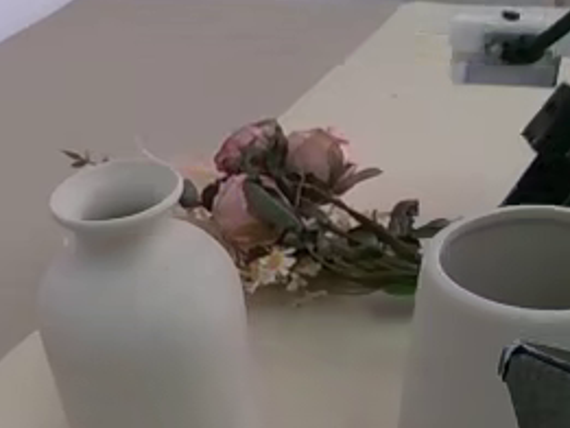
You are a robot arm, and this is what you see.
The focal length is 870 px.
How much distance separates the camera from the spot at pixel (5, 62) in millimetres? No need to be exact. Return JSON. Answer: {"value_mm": 846}
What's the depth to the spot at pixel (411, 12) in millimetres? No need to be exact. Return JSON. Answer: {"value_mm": 850}
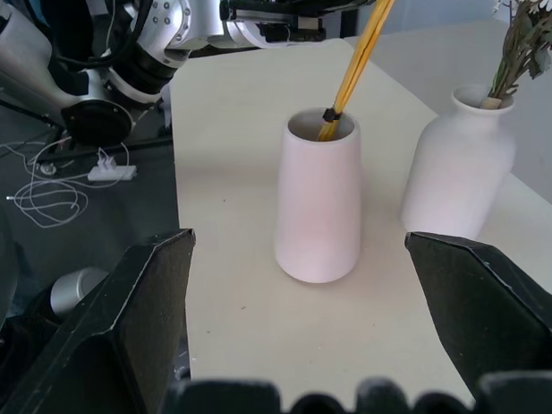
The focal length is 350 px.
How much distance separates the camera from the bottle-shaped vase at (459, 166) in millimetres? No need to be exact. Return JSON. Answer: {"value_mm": 284}
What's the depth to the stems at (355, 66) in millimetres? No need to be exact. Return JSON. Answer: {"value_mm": 225}
